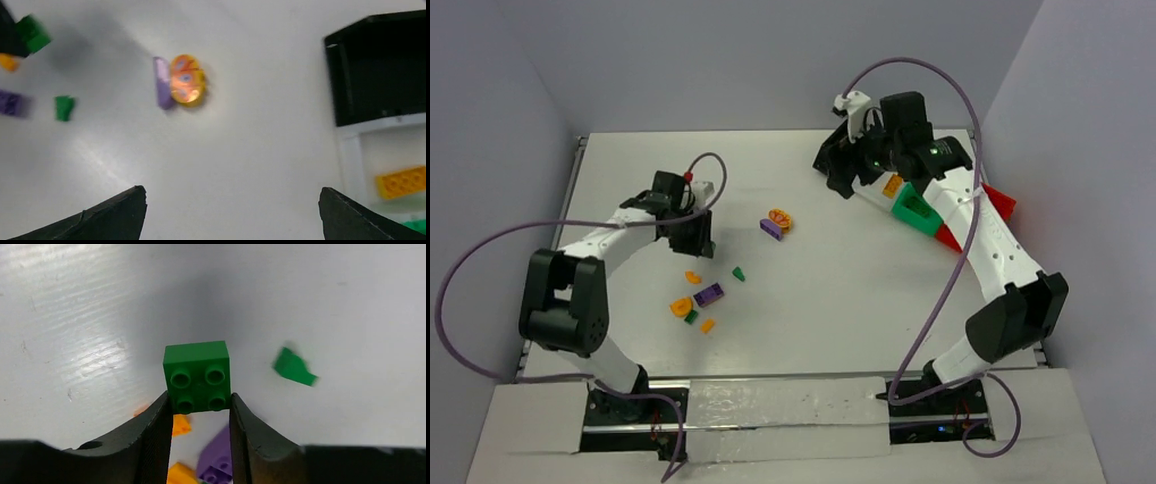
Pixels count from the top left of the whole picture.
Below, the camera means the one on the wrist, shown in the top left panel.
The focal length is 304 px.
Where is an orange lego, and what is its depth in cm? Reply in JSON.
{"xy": [404, 180], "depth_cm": 40.0}
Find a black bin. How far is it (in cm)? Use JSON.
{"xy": [405, 57], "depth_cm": 42.4}
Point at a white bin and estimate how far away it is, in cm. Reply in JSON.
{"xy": [360, 164], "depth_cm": 37.4}
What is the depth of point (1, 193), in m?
0.406
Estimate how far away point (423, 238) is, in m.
0.084
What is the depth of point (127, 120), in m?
0.413
